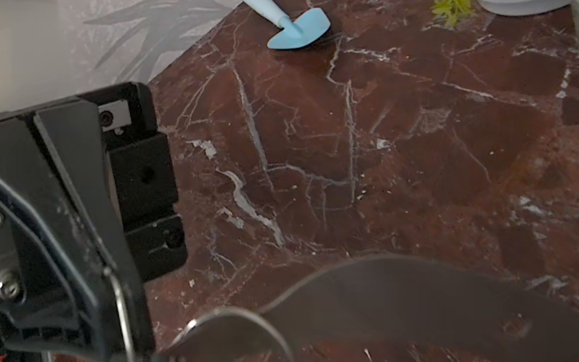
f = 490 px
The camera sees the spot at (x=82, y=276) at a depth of ninety-nine millimetres.
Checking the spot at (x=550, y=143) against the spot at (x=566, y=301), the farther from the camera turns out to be the spot at (x=550, y=143).
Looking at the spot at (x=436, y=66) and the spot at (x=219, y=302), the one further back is the spot at (x=436, y=66).
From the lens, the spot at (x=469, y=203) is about three hundred ninety-six millimetres away.
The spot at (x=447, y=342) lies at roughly three hundred forty-six millimetres from the camera.
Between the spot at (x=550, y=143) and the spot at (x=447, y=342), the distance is one hundred forty-nine millimetres.
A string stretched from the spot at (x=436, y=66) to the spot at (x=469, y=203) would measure one hundred forty-two millimetres.
